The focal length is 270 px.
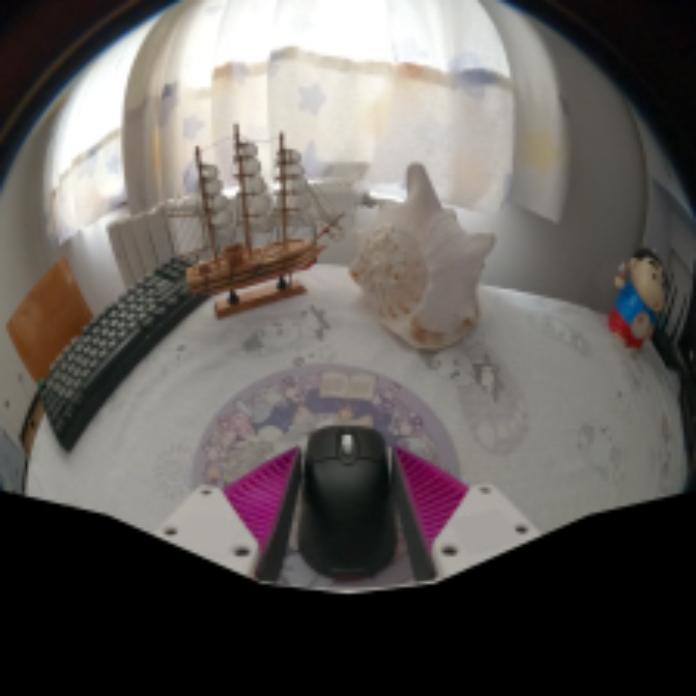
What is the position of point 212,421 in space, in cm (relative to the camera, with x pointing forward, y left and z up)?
(22.3, 12.6, -6.9)

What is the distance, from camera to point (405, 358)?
11.64 inches

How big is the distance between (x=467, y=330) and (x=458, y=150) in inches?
14.18

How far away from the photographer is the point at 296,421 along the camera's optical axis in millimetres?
231

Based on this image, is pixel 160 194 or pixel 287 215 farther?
pixel 160 194

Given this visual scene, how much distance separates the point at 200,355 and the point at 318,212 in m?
0.23

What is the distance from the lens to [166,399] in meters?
0.24

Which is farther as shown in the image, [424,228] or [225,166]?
[225,166]

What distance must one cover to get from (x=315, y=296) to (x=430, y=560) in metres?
0.35

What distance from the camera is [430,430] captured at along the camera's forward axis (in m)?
0.23

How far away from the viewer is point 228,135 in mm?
403

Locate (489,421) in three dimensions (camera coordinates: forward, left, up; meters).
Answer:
(0.237, -0.140, -0.073)

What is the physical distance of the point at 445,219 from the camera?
26.0 cm

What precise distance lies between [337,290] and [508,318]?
0.866 ft

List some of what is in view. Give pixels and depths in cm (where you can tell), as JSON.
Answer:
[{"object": "black keyboard", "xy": [110, 343]}, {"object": "model sailing ship", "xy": [256, 219], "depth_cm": 28.6}, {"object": "black computer mouse", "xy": [346, 508]}, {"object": "white table", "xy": [560, 389], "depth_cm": 26.2}, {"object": "round patterned mouse mat", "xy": [312, 405], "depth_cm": 24.5}, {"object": "large seashell", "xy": [417, 259], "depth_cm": 27.7}]

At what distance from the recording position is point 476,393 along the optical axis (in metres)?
0.26

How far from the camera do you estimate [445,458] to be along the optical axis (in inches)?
8.24

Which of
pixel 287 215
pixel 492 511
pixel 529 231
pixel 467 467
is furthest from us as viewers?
pixel 529 231
